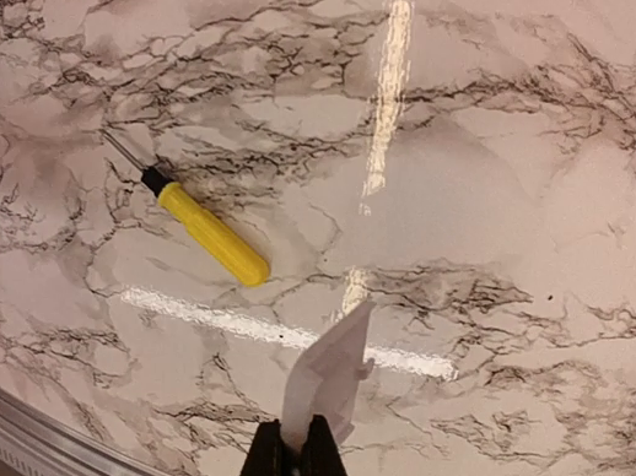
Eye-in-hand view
I'm trying to figure out if the spot at pixel <176, 162> or the spot at pixel <27, 351> is closer to the camera. Which?
the spot at pixel <176, 162>
How far is the spot at pixel <91, 360> located from the spot at pixel <222, 466>, in inches?
5.3 inches
Quick one: the spot at pixel <531, 339> or the spot at pixel <91, 360>, which is farther out from the camera?
the spot at pixel <91, 360>
distance camera the spot at pixel <176, 215>
(Unit: inches)
9.7 inches
Need depth of the spot at pixel <447, 95> from the camera. (Unit: inches)
8.6 inches
